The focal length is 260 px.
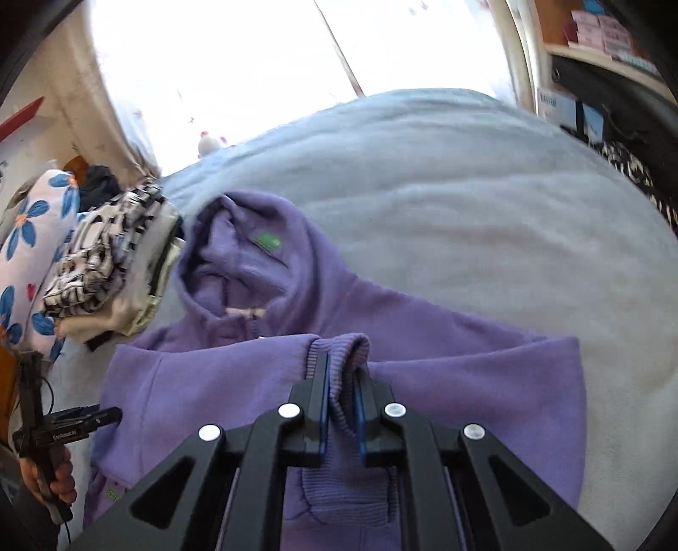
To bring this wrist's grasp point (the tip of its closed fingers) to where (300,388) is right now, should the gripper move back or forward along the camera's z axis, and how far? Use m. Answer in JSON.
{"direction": "back", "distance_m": 0.041}

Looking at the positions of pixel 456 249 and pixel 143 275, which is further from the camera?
pixel 143 275

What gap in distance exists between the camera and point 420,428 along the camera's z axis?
65 mm

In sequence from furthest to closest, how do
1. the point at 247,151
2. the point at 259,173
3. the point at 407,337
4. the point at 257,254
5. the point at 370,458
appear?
1. the point at 247,151
2. the point at 259,173
3. the point at 257,254
4. the point at 407,337
5. the point at 370,458

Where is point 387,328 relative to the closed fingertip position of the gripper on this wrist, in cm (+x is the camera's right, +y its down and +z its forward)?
(3.6, -0.8, 7.3)

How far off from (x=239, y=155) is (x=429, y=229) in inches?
27.16

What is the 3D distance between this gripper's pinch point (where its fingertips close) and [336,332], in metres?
0.081

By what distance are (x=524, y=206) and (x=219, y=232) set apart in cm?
39.4

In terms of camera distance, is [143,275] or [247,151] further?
[247,151]

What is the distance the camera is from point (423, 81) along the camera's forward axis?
72.7 cm

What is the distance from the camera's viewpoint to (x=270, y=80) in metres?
0.780

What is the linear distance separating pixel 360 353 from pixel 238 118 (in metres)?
1.240

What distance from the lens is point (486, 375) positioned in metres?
0.153

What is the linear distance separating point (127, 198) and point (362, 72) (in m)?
0.918

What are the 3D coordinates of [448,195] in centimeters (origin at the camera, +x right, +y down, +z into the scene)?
(13.8, -12.3, 29.6)

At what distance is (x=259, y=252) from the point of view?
0.304 metres

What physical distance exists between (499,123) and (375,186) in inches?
14.67

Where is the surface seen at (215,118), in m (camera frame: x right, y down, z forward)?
(-0.587, -0.815, 0.911)

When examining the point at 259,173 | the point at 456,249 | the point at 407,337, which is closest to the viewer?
the point at 407,337

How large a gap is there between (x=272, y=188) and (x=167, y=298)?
0.266 metres

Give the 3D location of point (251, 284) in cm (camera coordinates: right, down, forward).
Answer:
(-9.2, -0.8, 25.9)

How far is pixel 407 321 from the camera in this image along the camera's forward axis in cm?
20.2

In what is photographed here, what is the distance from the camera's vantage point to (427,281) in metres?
0.229

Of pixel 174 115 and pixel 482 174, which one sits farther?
pixel 174 115

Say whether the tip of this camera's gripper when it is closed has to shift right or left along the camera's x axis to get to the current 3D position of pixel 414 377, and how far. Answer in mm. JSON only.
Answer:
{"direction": "right", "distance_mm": 49}

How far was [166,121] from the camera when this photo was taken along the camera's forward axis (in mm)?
861

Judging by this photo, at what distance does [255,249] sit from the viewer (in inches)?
12.26
